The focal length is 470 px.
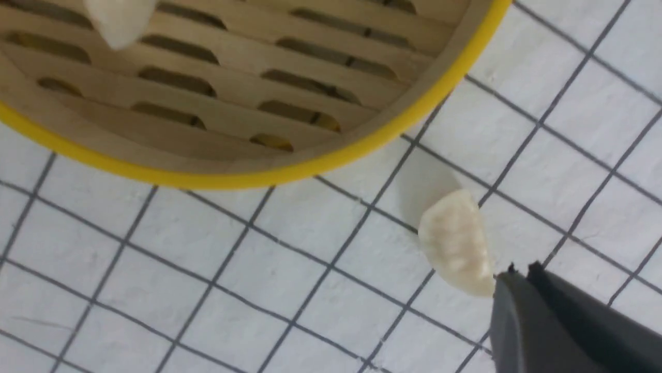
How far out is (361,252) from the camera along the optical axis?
9.70 inches

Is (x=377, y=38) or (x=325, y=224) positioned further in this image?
(x=325, y=224)

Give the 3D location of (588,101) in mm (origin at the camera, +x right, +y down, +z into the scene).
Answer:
(122, -46, 232)

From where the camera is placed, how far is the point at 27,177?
0.228 meters

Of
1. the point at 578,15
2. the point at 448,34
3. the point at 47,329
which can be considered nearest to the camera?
the point at 448,34

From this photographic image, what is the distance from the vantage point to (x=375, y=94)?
0.653ft

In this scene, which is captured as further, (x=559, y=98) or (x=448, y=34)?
(x=559, y=98)

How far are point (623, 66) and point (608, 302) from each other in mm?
126

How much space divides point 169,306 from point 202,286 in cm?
2.2

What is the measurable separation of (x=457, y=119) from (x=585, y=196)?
8.0 cm

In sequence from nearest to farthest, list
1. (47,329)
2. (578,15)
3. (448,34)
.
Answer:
1. (448,34)
2. (578,15)
3. (47,329)

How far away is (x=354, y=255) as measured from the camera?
0.246 meters

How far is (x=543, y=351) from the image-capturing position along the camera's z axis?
81 mm

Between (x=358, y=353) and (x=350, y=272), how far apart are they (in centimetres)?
4.9

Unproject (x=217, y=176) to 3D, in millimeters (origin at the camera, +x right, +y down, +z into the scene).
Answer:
(-44, -7, 168)

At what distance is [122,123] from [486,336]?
0.214 m

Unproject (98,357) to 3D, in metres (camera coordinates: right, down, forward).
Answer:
(-0.131, 0.088, 0.256)

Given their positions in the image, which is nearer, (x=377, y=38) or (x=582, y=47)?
(x=377, y=38)

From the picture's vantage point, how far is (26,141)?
22.4cm

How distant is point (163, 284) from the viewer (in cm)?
24.6

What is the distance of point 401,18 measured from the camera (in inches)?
7.54

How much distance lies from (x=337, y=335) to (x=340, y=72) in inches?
5.61

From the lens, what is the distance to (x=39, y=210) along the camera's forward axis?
233mm
